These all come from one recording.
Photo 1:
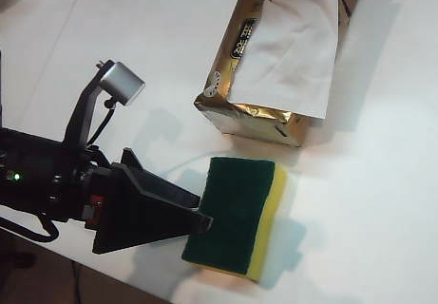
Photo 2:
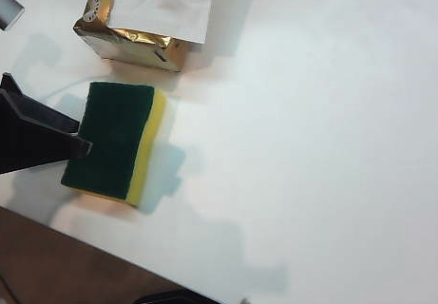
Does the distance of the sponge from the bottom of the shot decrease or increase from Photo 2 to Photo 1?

Decrease.

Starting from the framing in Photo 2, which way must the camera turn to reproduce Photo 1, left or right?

Left.

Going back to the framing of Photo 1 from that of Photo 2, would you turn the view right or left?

Left.

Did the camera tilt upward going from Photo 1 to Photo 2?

No.

